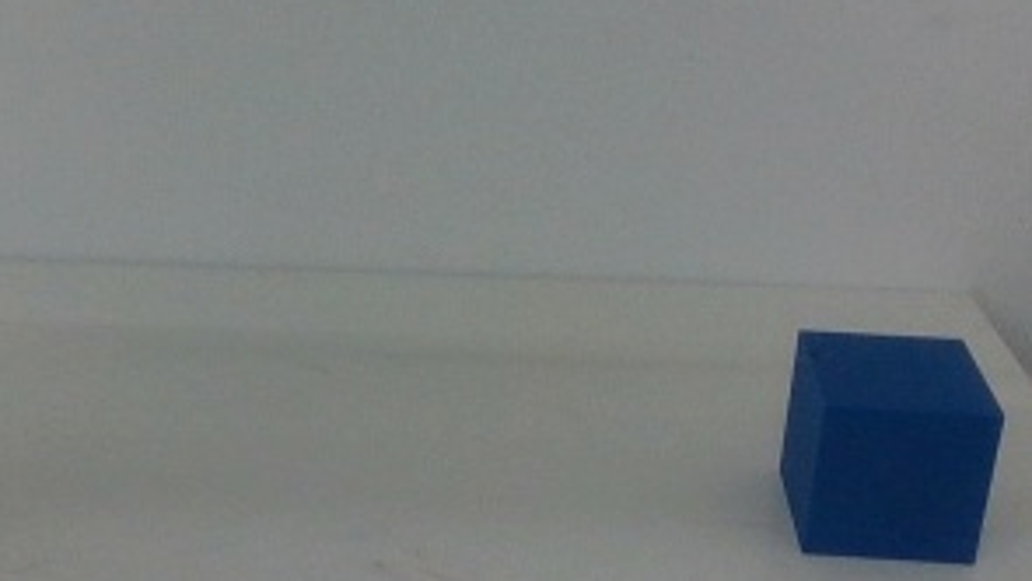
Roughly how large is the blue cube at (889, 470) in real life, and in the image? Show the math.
Actual size ≈ 7.1 cm
Edges: (884, 558), (898, 338)
Size in the image = √((898 - 884)² + (558 - 338)²) = 220 px
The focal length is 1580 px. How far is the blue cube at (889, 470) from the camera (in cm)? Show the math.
Depth = focal length × actual size / size in the image = 1580 × 7.1 / 220 = 51.0 cm
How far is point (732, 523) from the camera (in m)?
0.502
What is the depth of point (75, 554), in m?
0.471
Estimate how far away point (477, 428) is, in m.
0.554
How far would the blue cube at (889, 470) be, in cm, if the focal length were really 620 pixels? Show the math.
Depth = focal length × actual size / size in the image = 620 × 7.1 / 220 = 20.0 cm
